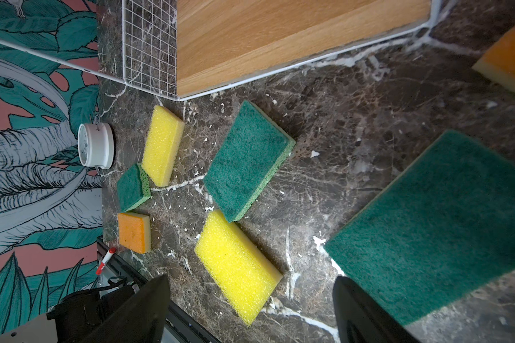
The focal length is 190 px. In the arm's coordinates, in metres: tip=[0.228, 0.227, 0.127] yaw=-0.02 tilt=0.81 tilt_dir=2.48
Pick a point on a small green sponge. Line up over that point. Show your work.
Small green sponge: at (256, 148)
Where the gripper would land: (325, 232)
Error right in the picture ≈ -0.065 m
Error up in the picture ≈ 0.077 m
Picture right, in the arm's axes = (cos(yaw), sin(yaw)) = (cos(-0.02), sin(-0.02)) = (1.000, -0.020)
Picture up, in the arm's axes = (-sin(yaw), cos(yaw)) = (0.020, 1.000)
Move = error right × picture right + error up × picture up = -0.065 × (1.000, -0.020) + 0.077 × (0.020, 1.000) = (-0.063, 0.078) m
Goal = tip + move = (0.228, 0.227) + (-0.063, 0.078) = (0.165, 0.305) m
Distance to move = √((-0.063)² + 0.078²) = 0.100 m
Lined up before moving (within 0.02 m)? 0.100 ≥ 0.02, so no
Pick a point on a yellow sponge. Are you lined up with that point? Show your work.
Yellow sponge: at (245, 274)
Where the gripper would land: (325, 232)
Error right in the picture ≈ -0.081 m
Error up in the picture ≈ -0.055 m
Picture right, in the arm's axes = (cos(yaw), sin(yaw)) = (cos(-0.02), sin(-0.02)) = (1.000, -0.020)
Picture up, in the arm's axes = (-sin(yaw), cos(yaw)) = (0.020, 1.000)
Move = error right × picture right + error up × picture up = -0.081 × (1.000, -0.020) + (-0.055) × (0.020, 1.000) = (-0.082, -0.053) m
Goal = tip + move = (0.228, 0.227) + (-0.082, -0.053) = (0.146, 0.174) m
Distance to move = √((-0.082)² + (-0.053)²) = 0.098 m
Lined up (within 0.02 m)? 0.098 ≥ 0.02, so no
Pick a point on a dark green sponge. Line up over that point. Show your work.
Dark green sponge: at (437, 236)
Where the gripper would land: (325, 232)
Error right in the picture ≈ 0.076 m
Error up in the picture ≈ 0.016 m, ignoring height (the point only appears below the landing spot because of the viewpoint)
Picture right, in the arm's axes = (cos(yaw), sin(yaw)) = (cos(-0.02), sin(-0.02)) = (1.000, -0.020)
Picture up, in the arm's axes = (-sin(yaw), cos(yaw)) = (0.020, 1.000)
Move = error right × picture right + error up × picture up = 0.076 × (1.000, -0.020) + 0.016 × (0.020, 1.000) = (0.076, 0.014) m
Goal = tip + move = (0.228, 0.227) + (0.076, 0.014) = (0.304, 0.241) m
Distance to move = √(0.076² + 0.014²) = 0.077 m
Lined up before moving (within 0.02 m)? 0.077 ≥ 0.02, so no
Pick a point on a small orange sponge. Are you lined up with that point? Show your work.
Small orange sponge: at (134, 223)
Where the gripper would land: (325, 232)
Error right in the picture ≈ -0.375 m
Error up in the picture ≈ -0.045 m, ignoring height (the point only appears above the landing spot because of the viewpoint)
Picture right, in the arm's axes = (cos(yaw), sin(yaw)) = (cos(-0.02), sin(-0.02)) = (1.000, -0.020)
Picture up, in the arm's axes = (-sin(yaw), cos(yaw)) = (0.020, 1.000)
Move = error right × picture right + error up × picture up = -0.375 × (1.000, -0.020) + (-0.045) × (0.020, 1.000) = (-0.376, -0.037) m
Goal = tip + move = (0.228, 0.227) + (-0.376, -0.037) = (-0.148, 0.190) m
Distance to move = √((-0.376)² + (-0.037)²) = 0.378 m
Lined up (within 0.02 m)? 0.378 ≥ 0.02, so no
